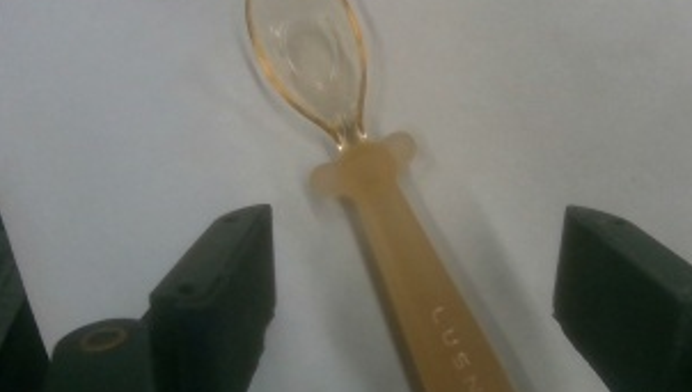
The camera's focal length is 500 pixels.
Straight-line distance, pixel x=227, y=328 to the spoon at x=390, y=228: 57mm.
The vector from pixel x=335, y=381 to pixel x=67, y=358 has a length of 72mm.
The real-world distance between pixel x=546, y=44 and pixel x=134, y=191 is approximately 119mm.
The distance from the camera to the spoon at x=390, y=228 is 121mm.
